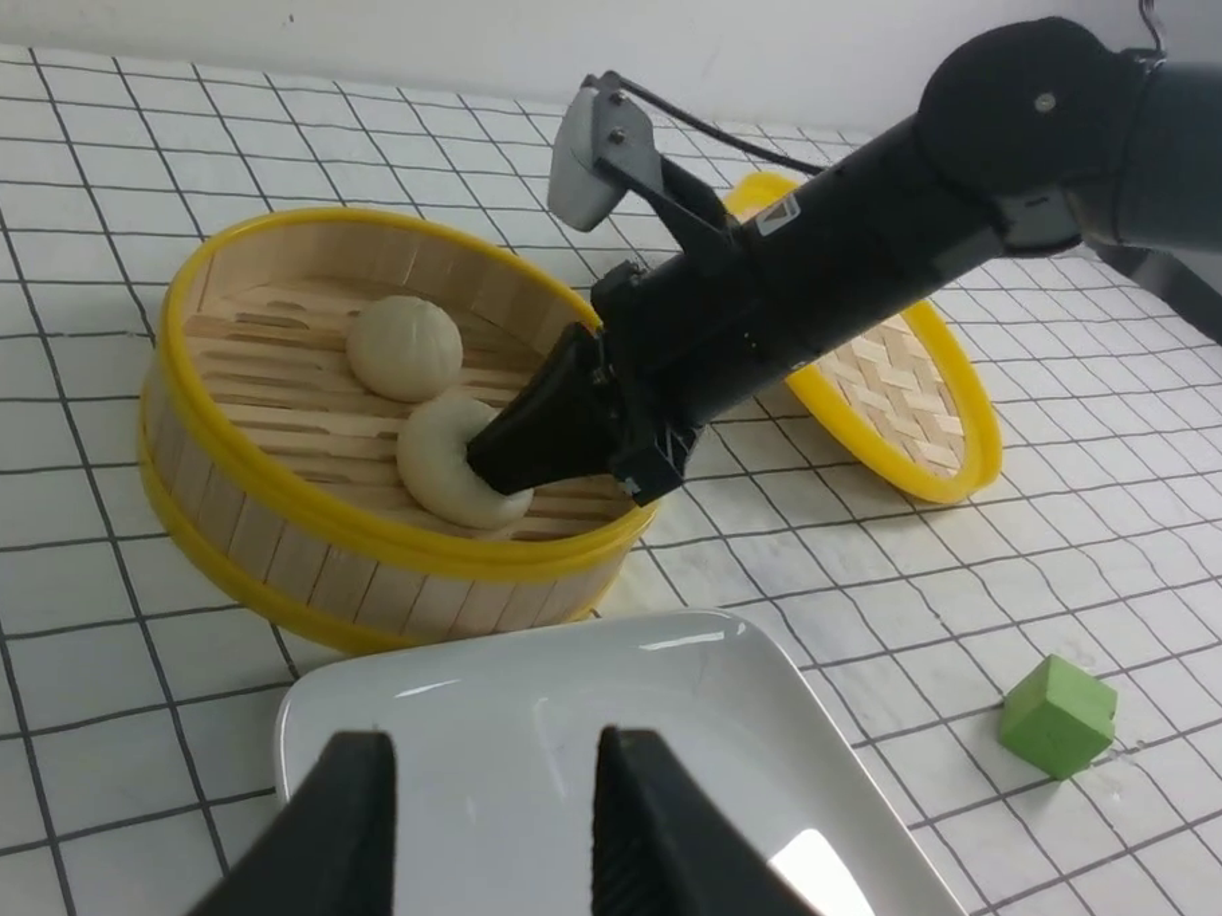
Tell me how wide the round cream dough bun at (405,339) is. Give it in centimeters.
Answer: About 5.1 cm across.
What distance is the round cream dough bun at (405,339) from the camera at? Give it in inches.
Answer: Close to 20.5 in.
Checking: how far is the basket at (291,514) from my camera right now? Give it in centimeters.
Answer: Roughly 42.4 cm from the viewpoint.
